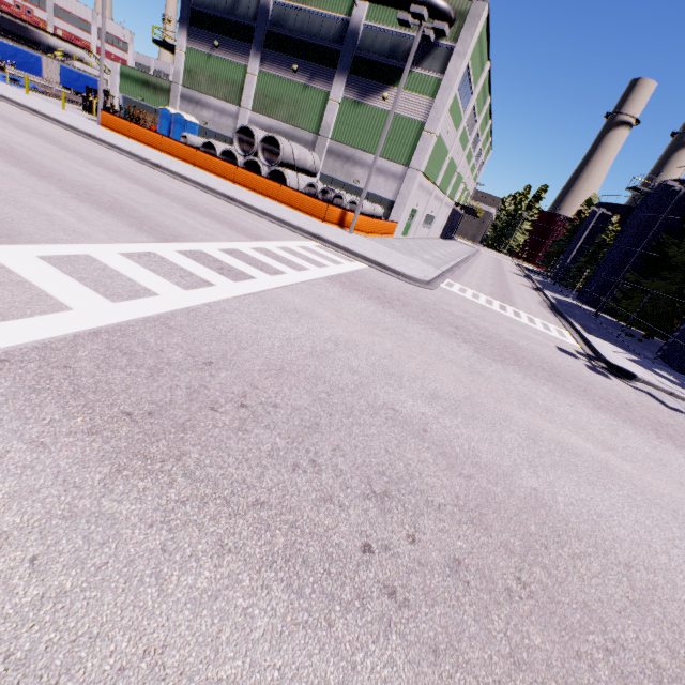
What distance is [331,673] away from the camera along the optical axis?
88.3 inches

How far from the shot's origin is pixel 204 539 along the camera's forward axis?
8.86 ft

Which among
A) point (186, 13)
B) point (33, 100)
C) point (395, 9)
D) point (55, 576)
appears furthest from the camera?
point (186, 13)

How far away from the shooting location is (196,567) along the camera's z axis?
2.51m

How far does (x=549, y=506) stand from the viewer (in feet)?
14.9

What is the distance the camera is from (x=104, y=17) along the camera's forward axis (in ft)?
72.8

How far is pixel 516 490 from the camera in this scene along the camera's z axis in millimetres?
4586

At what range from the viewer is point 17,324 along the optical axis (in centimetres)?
412

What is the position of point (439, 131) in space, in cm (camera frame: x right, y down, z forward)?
(703, -1535, 2488)

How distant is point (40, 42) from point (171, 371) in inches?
3910

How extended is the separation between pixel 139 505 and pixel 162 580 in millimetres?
640

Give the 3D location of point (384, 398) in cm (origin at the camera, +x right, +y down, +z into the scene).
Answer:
(68, 90, 551)

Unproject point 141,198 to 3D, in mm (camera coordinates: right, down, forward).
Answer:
(-6747, -4840, 11516)

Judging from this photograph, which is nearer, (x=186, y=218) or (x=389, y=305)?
(x=389, y=305)

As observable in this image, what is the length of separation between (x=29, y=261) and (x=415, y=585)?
23.2 ft

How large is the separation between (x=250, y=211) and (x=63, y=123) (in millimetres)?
14008

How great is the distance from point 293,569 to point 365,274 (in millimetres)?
11217

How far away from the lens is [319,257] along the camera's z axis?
12.9m

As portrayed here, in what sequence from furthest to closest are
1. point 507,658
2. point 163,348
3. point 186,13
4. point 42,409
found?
1. point 186,13
2. point 163,348
3. point 42,409
4. point 507,658

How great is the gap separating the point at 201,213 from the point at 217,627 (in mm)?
13029

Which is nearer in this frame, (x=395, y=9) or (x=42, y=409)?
(x=42, y=409)

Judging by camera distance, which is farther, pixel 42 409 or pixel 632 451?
pixel 632 451

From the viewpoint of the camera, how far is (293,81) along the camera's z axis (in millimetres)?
27438
